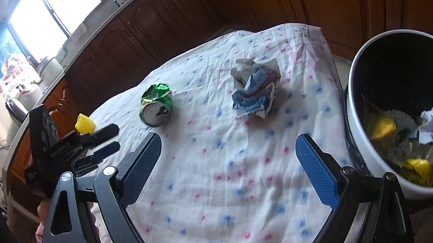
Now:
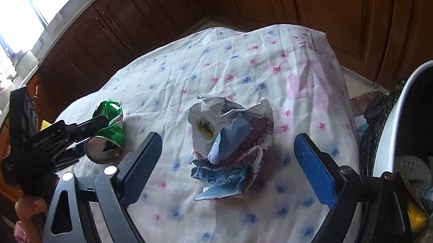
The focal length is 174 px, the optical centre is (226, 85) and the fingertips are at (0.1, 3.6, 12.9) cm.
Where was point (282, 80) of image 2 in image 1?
[286, 56]
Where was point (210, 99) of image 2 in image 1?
[242, 63]
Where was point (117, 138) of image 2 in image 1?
[169, 105]
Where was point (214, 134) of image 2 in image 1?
[246, 81]
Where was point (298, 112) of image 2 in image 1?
[295, 71]
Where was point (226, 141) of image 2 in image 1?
[253, 81]
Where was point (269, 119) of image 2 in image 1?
[277, 72]
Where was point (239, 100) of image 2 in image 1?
[260, 63]
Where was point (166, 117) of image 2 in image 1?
[209, 88]
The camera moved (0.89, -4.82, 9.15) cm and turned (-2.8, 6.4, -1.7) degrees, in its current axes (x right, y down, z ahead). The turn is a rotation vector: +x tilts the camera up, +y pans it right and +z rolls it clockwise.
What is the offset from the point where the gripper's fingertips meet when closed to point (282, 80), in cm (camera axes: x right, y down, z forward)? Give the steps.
Match in image 1: (286, 56)
Lens distortion: too large to triangulate
Depth: about 15.6 cm
Right of the camera: about 5.2 cm
Down from the camera: about -0.4 cm
Offset = (right, down, depth) - fingertips = (5.2, -0.4, 15.6) - (0.1, 3.6, 12.9) = (5.1, -4.0, 2.7) cm
Between the fingers? no
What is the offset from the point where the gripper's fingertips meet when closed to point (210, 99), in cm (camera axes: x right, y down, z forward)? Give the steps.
Match in image 1: (242, 63)
Lens distortion: small
With the camera's turn undone = (242, 63) rotated by (2.8, -6.4, 1.7) degrees = (223, 55)
Disparity in y = 55 - 99 = -44 px
Pixels from centre = 55 - 85 = -30 px
Depth = (focal length * move down - pixels from centre * move ahead) / disparity = (174 * (-4.82) - (-30) * 9.15) / (-44) = (-838.68 - (-274.5)) / (-44) = -564.18 / (-44) = 12.8 cm
Right of the camera = (x - centre x) * depth / focal length = (210 - 226) * 12.8 / 174 = -1.2 cm
Down from the camera = (y - centre y) * depth / focal length = (99 - 85) * 12.8 / 174 = 1.0 cm
Offset = (right, down, depth) - fingertips = (-1.2, 1.0, 12.8) - (0.1, 3.6, 12.9) = (-1.3, -2.6, -0.1) cm
Between the fingers? no
